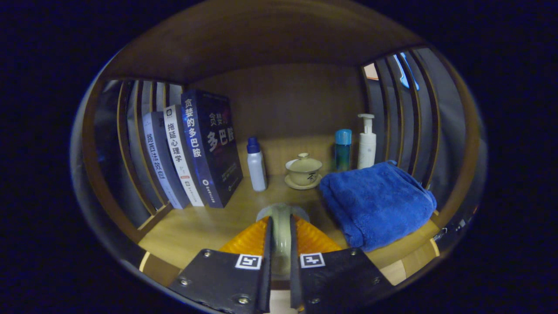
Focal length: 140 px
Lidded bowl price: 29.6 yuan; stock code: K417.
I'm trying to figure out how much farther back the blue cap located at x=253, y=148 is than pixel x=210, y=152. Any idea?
5.1 centimetres.
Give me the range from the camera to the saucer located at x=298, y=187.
30.4 centimetres.
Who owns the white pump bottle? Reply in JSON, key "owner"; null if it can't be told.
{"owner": null}
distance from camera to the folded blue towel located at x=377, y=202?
15.9 centimetres.
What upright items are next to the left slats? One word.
Books
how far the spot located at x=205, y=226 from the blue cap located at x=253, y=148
20.8 centimetres.
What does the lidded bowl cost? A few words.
29.6 yuan
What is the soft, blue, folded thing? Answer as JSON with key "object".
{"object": "towel"}
